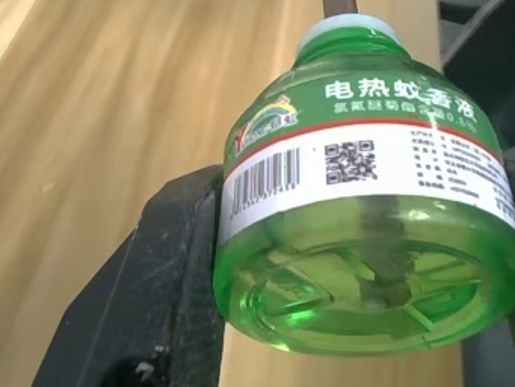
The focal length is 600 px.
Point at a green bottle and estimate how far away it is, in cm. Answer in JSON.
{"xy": [369, 212], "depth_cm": 6.7}
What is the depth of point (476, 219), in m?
0.07
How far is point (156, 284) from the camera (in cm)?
6.5
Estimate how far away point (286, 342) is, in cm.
9.0
